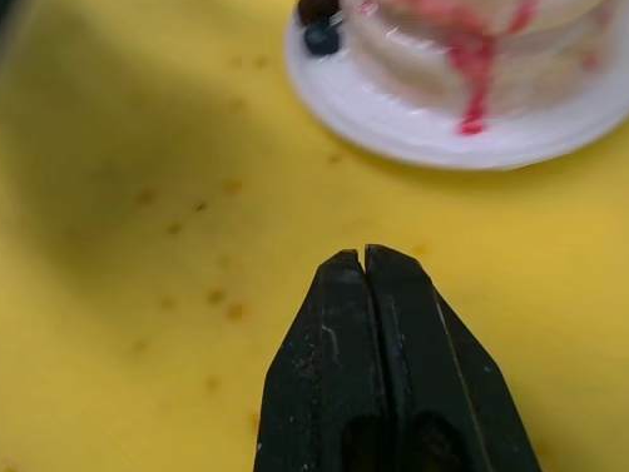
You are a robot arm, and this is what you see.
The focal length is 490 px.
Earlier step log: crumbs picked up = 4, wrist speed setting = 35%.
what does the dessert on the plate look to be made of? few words Pale cake with red sauce
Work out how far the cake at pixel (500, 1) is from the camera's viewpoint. By my estimate, the cake at pixel (500, 1) is 11.0 cm from the camera.
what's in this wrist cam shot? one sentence A dark gripper points down over a yellow surface with small brown specks, with part of a white plate of food at the top right.
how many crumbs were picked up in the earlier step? 4 crumbs were picked up.
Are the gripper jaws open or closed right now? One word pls Closed
